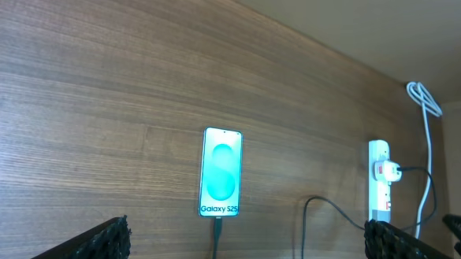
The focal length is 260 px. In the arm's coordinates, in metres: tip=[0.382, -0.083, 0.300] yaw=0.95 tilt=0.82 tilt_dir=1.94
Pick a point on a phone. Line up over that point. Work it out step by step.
Phone: at (221, 159)
Where the gripper would land: (139, 202)
Error right in the image ≈ 0.122 m
Error up in the image ≈ 0.070 m
Image right, in the arm's axes = (cos(yaw), sin(yaw)) = (cos(0.95), sin(0.95)) = (0.582, 0.813)
Image up, in the arm's axes = (-sin(yaw), cos(yaw)) = (-0.813, 0.582)
Move = error right × image right + error up × image up = 0.122 × (0.582, 0.813) + 0.070 × (-0.813, 0.582) = (0.014, 0.140) m
Target = tip + move = (0.382, -0.083) + (0.014, 0.140) = (0.396, 0.057) m
Length of the move = √(0.014² + 0.140²) = 0.141 m
Lined up before the move (within 0.02 m)? 0.141 ≥ 0.02, so no
